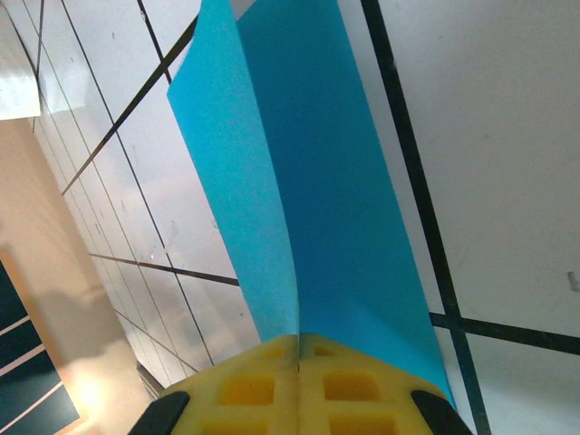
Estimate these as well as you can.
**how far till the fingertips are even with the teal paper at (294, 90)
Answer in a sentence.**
Counting only the direction the gripper points, the teal paper at (294, 90) is ahead of the jaw tips by 2.2 cm.

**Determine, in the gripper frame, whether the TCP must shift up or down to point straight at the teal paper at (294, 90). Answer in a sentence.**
In the tool frame, pointing straight at the teal paper at (294, 90) requires the gripper to move up.

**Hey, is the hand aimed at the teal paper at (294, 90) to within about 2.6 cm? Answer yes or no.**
No.

